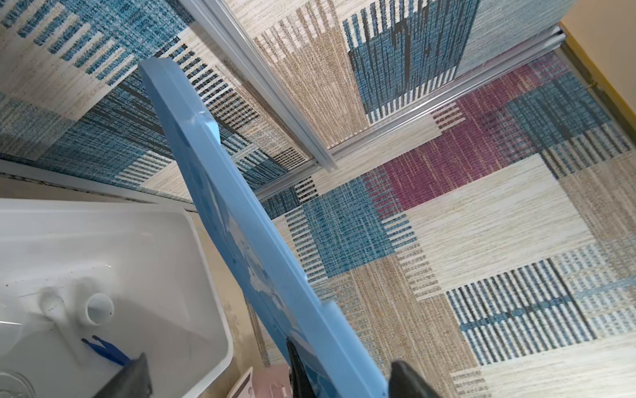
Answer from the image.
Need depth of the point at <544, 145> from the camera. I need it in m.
About 0.761 m
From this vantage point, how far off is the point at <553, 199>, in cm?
About 73.9 cm
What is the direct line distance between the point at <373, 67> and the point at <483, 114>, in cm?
About 36.2 cm
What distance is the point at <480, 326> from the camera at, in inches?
About 29.0 in
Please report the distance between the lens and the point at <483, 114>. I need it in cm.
About 80.6 cm
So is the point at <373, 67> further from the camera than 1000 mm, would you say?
No
